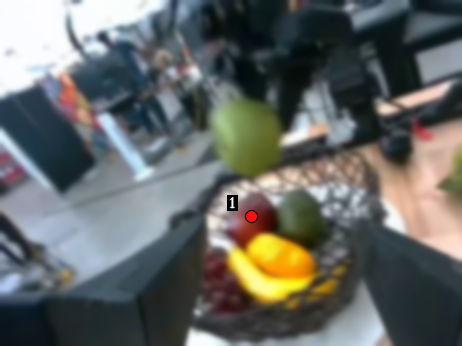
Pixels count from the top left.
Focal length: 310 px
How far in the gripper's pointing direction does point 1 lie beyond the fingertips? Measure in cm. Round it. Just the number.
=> 31
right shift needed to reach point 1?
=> no
